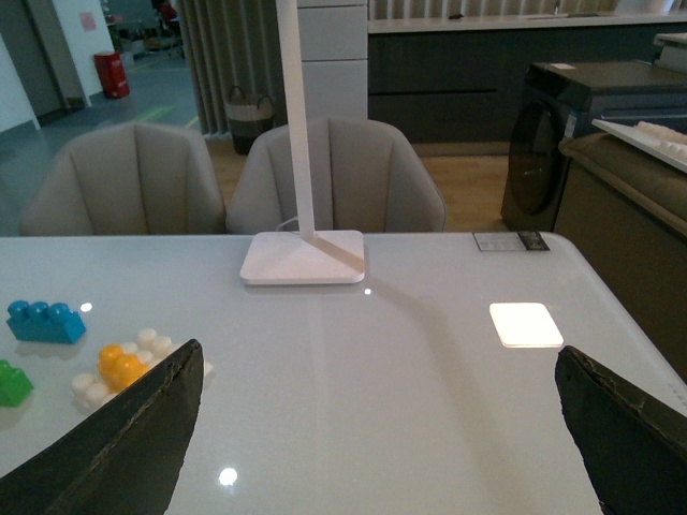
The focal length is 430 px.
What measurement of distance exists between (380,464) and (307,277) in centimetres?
35.4

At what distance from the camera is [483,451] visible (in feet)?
1.564

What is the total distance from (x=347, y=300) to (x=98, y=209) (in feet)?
2.408

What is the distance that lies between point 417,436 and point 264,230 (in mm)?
621

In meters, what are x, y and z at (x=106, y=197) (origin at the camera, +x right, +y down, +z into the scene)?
(-0.590, -0.161, 1.057)

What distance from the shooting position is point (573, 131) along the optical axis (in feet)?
5.625

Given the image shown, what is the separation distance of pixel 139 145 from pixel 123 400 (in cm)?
111.9

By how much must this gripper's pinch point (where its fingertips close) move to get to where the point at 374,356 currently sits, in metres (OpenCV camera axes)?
(0.035, 0.111, 0.506)

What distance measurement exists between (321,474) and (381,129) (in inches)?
32.14

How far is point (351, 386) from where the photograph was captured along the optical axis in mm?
561

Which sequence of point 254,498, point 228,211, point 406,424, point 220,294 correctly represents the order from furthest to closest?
1. point 228,211
2. point 220,294
3. point 406,424
4. point 254,498

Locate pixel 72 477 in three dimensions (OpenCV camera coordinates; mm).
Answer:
(-39, 31, 61)

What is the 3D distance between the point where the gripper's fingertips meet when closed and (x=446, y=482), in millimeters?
419

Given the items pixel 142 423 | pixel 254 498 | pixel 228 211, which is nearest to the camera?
pixel 142 423

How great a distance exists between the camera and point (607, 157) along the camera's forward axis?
1.474m

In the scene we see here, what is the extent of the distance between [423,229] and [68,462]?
0.982 meters

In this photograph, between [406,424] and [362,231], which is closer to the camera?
[406,424]

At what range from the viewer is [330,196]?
1.105 meters

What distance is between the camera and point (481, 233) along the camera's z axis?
89.2cm

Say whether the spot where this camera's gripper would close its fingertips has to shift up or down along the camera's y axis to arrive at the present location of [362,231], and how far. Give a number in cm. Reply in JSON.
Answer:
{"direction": "up", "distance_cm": 10.4}

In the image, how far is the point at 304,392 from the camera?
55.5 cm

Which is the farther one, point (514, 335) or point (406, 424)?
point (514, 335)

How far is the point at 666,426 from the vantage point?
0.072 m

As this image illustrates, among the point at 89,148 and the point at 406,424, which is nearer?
the point at 406,424

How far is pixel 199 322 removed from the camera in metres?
0.669

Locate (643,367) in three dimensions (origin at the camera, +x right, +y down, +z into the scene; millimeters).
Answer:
(410, 144, 579)

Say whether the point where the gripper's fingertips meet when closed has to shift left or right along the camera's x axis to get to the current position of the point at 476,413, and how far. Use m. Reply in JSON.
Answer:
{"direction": "right", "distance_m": 0.154}
